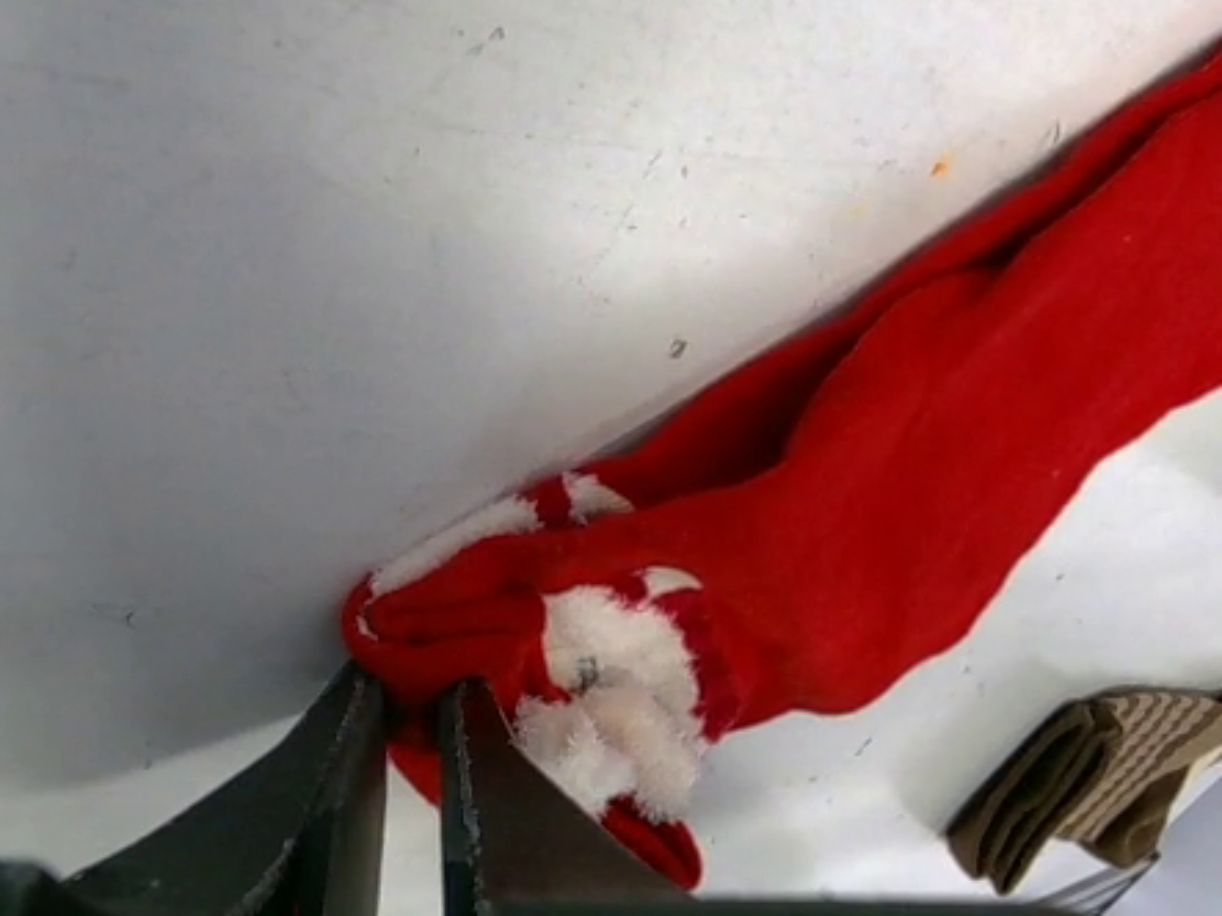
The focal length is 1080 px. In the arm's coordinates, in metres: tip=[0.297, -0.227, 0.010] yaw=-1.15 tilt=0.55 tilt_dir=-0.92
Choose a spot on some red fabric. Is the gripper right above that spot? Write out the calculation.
Red fabric: pixel (856, 486)
Where the gripper would land: (413, 684)
Gap right in the picture ≈ 0.067 m
Gap up in the picture ≈ 0.016 m
Picture right, in the arm's axes = (cos(yaw), sin(yaw)) = (cos(-1.15), sin(-1.15)) = (0.408, -0.913)
Picture up, in the arm's axes = (-sin(yaw), cos(yaw)) = (0.913, 0.408)
Move = gap right * picture right + gap up * picture up = 0.067 * (0.408, -0.913) + 0.016 * (0.913, 0.408) = (0.042, -0.055) m
New position = tip + move = (0.297, -0.227) + (0.042, -0.055) = (0.339, -0.282) m
Length of the move = sqrt(0.042^2 + (-0.055)^2) = 0.069 m
Lined up (within 0.02 m)? 0.069 >= 0.02, so no
